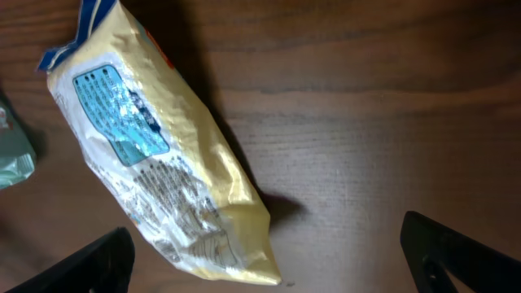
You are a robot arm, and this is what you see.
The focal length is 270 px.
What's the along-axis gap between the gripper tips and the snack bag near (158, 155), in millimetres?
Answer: 76 millimetres
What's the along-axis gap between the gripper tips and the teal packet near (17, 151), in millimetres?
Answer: 146 millimetres
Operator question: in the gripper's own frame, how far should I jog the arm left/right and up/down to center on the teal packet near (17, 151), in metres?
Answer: left by 0.225 metres, then down by 0.036 metres
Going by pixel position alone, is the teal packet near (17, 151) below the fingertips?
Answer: no
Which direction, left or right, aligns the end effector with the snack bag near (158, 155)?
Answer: left
